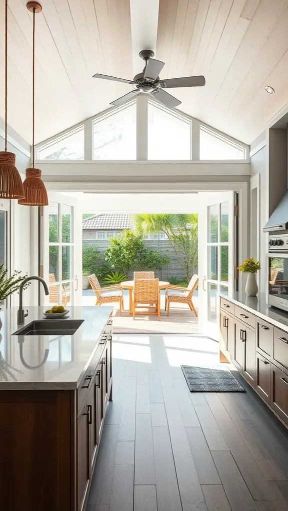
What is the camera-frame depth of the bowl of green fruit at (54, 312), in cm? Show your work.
Edges: (43, 313), (69, 313)
True size across the line of sight ~ 18.3 cm
Apparent size = 69 - 43 = 26 px
Focal length ~ 370 px
Distance = focal length * true size / apparent size = 370 * 18.3 / 26 = 260.4 cm
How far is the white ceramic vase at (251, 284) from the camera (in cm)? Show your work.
Edges: (251, 273), (251, 296)
True size across the line of sight ~ 24.3 cm
Apparent size = 296 - 273 = 23 px
Distance = focal length * true size / apparent size = 370 * 24.3 / 23 = 390.9 cm
